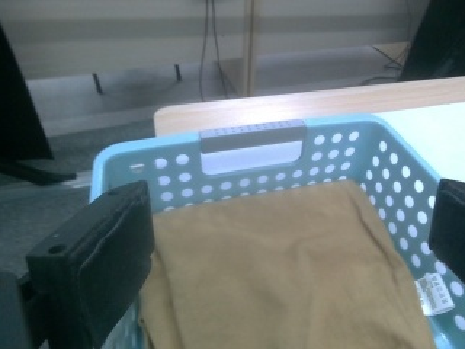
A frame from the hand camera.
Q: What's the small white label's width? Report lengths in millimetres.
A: ~17 millimetres
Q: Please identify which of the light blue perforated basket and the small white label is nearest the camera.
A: the small white label
